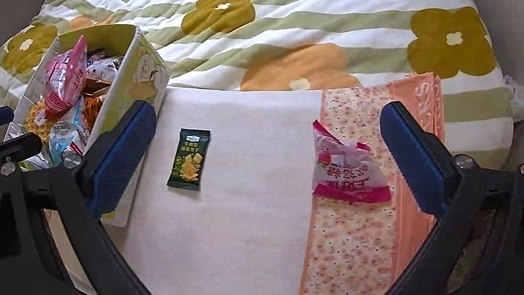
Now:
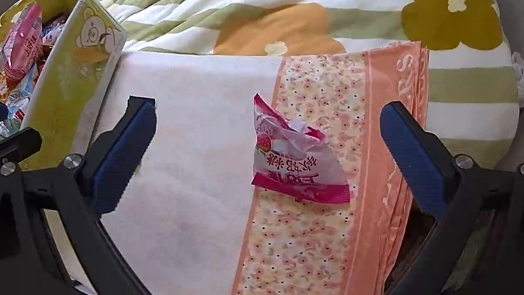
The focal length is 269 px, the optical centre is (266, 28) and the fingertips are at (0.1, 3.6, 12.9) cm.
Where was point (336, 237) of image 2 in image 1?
[383, 229]
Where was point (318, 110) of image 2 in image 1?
[358, 131]
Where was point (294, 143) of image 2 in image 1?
[350, 154]
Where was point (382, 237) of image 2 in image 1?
[421, 221]
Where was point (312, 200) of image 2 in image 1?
[362, 202]
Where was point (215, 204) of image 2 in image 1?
[278, 216]
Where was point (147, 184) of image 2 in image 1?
[209, 205]
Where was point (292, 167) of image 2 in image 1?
[348, 175]
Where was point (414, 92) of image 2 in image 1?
[433, 110]
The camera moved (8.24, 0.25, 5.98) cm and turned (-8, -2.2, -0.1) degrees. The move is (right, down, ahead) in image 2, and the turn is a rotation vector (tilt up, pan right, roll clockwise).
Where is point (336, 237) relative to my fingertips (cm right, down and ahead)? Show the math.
Match in image 1: (383, 229)
Lens distortion: too large to triangulate
Depth ≈ 19.9 cm
Right of the camera ≈ 6.9 cm
Down from the camera ≈ 20.7 cm
Offset = (right, down, depth) − fingertips = (6.9, 20.7, 19.9) − (0.1, 3.6, 12.9) = (6.8, 17.1, 7.0) cm
Would closing now pinch that exact spot? no
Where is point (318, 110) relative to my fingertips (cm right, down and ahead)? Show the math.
Match in image 1: (358, 131)
Lens distortion: too large to triangulate
Depth ≈ 28.9 cm
Right of the camera ≈ 5.9 cm
Down from the camera ≈ 9.2 cm
Offset = (right, down, depth) − fingertips = (5.9, 9.2, 28.9) − (0.1, 3.6, 12.9) = (5.8, 5.6, 16.0) cm
Would closing now pinch that exact spot? no
